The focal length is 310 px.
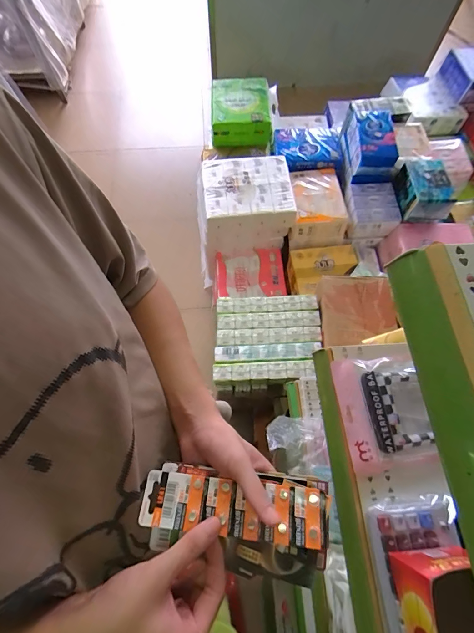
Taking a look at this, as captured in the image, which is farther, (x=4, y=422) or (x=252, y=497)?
(x=252, y=497)

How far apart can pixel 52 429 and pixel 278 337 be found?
79.2cm

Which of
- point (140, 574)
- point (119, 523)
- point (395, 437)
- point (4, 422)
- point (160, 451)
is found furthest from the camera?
point (395, 437)

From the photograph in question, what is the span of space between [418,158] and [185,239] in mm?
1265

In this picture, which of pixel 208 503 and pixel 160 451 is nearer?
pixel 208 503

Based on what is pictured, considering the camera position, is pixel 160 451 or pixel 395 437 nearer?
pixel 160 451

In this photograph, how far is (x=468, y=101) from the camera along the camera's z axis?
1.604 meters

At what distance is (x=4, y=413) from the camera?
0.192 m

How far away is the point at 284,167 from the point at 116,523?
1295 millimetres

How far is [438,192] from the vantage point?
114.0 cm

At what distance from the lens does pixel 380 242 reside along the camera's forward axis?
1.327 metres

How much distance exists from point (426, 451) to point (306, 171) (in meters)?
1.241

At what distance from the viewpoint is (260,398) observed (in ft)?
3.902

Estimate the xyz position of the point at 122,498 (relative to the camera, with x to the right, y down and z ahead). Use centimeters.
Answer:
(-11.3, 17.9, 30.8)

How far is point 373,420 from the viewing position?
1.468ft

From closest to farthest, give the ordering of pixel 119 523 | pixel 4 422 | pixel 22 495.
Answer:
pixel 4 422 < pixel 22 495 < pixel 119 523

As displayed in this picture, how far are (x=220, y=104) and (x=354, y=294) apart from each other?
1209mm

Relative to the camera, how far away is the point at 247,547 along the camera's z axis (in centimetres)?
31.1

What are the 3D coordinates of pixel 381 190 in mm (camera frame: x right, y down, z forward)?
(588, -510, 1270)

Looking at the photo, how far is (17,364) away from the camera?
0.638 feet

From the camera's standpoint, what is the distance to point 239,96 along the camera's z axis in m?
1.496

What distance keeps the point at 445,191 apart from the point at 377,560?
121.0 centimetres

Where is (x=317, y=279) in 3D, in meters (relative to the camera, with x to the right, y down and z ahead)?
(0.320, -0.148, 1.246)
